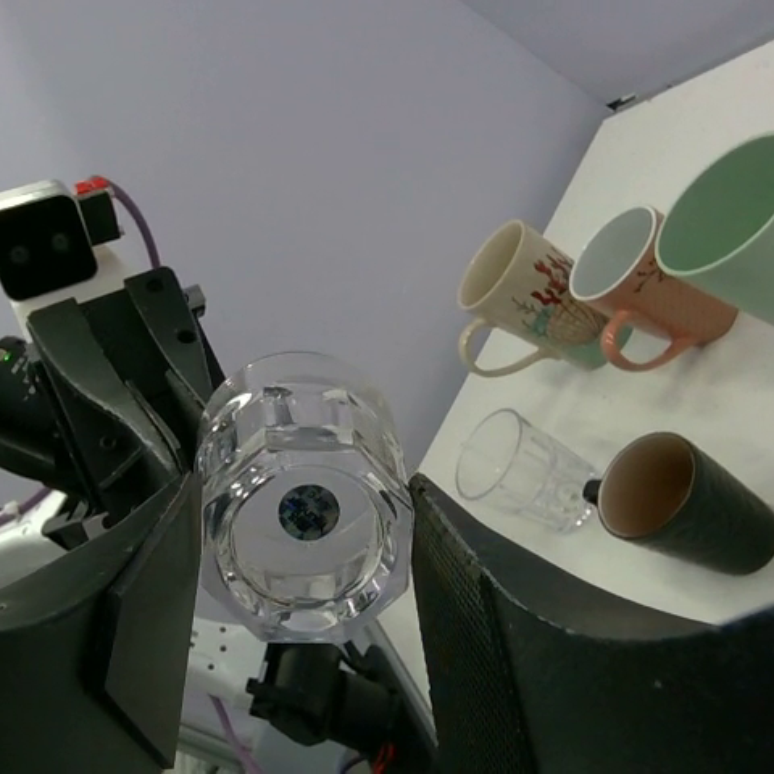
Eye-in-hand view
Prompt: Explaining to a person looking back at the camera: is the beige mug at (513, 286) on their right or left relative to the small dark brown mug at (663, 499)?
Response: right

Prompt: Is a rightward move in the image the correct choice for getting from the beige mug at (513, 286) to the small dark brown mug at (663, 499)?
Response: yes

